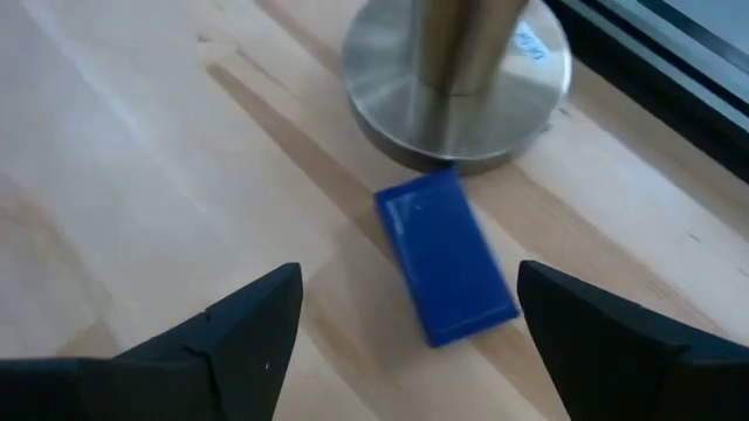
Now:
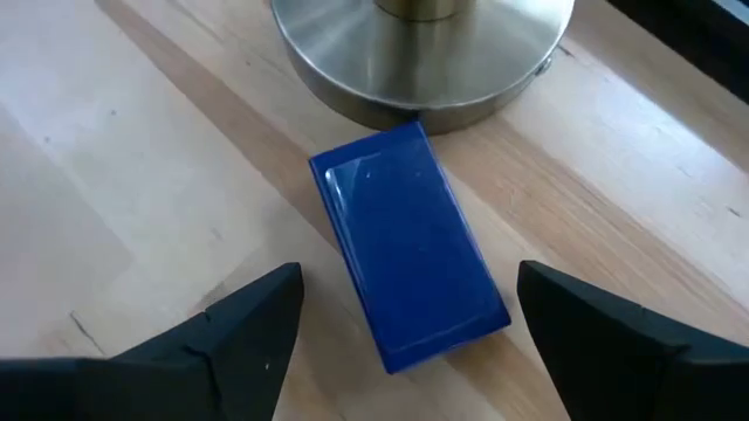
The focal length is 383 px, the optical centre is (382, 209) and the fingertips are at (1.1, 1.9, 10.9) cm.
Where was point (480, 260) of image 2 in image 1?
[497, 268]
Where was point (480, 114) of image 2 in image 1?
[499, 162]
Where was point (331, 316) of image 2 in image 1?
[384, 308]
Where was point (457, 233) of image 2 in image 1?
[481, 249]
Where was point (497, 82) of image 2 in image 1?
[512, 139]
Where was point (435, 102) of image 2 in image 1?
[466, 154]
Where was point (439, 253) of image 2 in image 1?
[468, 263]
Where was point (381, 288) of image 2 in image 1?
[428, 288]
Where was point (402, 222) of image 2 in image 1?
[441, 241]
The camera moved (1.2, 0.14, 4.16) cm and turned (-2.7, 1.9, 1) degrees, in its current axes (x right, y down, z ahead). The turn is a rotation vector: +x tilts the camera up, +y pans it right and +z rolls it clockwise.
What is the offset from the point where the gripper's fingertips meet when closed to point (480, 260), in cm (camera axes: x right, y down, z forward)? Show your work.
In image 1: (497, 268)
Lens distortion: small, but the shift is too small to rely on once the turn is undone
Depth by eye: about 9.8 cm
Right of the camera = (x - centre x) * depth / focal length = (480 - 382) * 9.8 / 383 = 2.5 cm
Down from the camera = (y - centre y) * depth / focal length = (260 - 209) * 9.8 / 383 = 1.3 cm
From the fingertips = (right, down, depth) - fingertips = (2.5, 1.3, 9.8) - (1.1, 1.9, 10.9) = (1.4, -0.6, -1.1) cm
Between the fingers? yes
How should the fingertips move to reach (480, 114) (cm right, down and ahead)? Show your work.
In image 1: (499, 162)
Lens distortion: small
Without the rotation = (499, 162) rotated by (2.7, -1.9, -1) degrees = (485, 142)
Shift in y = 142 - 114 = 28 px
Pixels from centre = 142 - 209 = -67 px
Depth = (focal length * move down - pixels from centre * move ahead) / shift = (383 * 0.14 - (-67) * 4.16) / 28 = (53.62 - (-278.72)) / 28 = 332.34 / 28 = 11.9 cm
Right of the camera = (x - centre x) * depth / focal length = (480 - 382) * 11.9 / 383 = 3.0 cm
Down from the camera = (y - centre y) * depth / focal length = (114 - 209) * 11.9 / 383 = -3.0 cm
From the fingertips = (right, down, depth) - fingertips = (3.0, -3.0, 11.9) - (1.1, 1.9, 10.9) = (1.9, -4.9, 1.0) cm
Between the fingers? no
